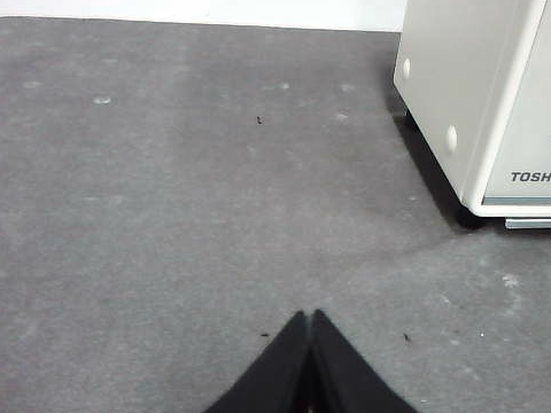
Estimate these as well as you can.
Q1. How far away does the spot at pixel 420,44 sit from the point where this was shot, in centimetres? Format: JSON
A1. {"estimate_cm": 39.5}

Q2. how far apart the spot at pixel 488,274 and the spot at pixel 420,44
In centimetres, please. Format: JSON
A2. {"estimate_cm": 18.9}

Q3. Distance of the spot at pixel 94,104 from the lens, in centimetres? Format: JSON
A3. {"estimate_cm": 47.5}

Q4. camera to the spot at pixel 105,179 distance pls
In centimetres, please. Format: JSON
A4. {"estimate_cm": 37.8}

Q5. Range to the spot at pixel 394,372, in centimetres? Format: JSON
A5. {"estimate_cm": 25.2}

